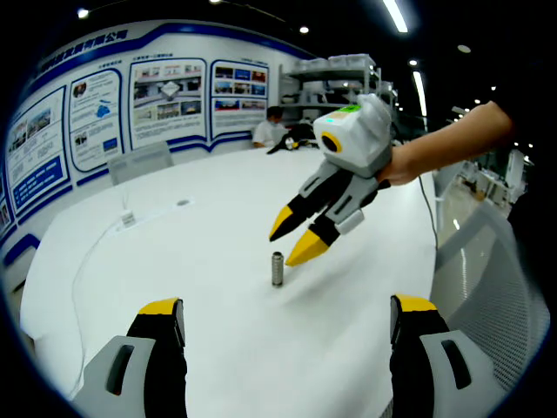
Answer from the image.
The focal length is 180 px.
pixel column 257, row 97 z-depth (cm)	229.8
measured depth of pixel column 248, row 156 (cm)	103.1
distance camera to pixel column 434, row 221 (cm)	40.8
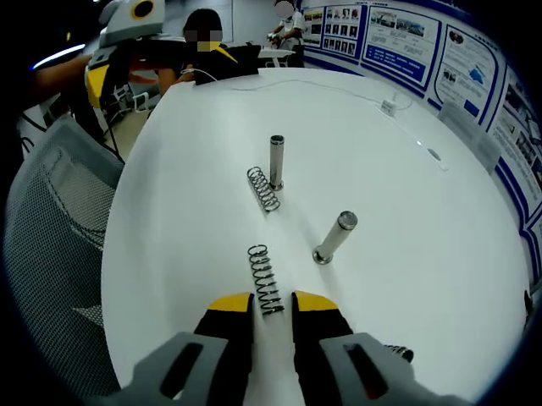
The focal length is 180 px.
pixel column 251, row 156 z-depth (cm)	21.1
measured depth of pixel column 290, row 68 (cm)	59.7
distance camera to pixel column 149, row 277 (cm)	12.1
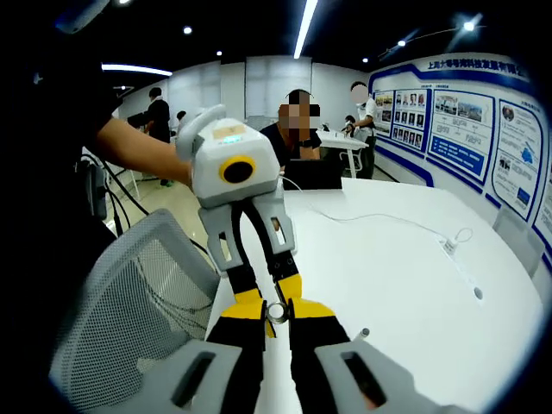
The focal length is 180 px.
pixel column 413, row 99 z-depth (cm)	197.6
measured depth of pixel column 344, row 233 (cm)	43.7
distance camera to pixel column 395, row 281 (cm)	29.1
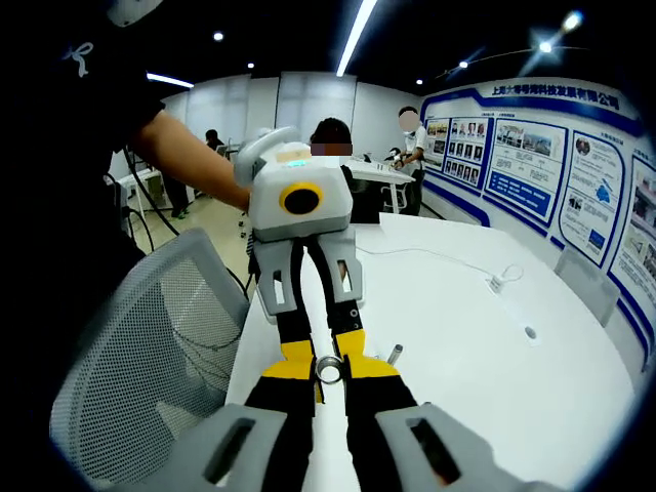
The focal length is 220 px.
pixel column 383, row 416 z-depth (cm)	5.0
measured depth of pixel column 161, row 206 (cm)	281.3
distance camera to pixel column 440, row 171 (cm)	342.7
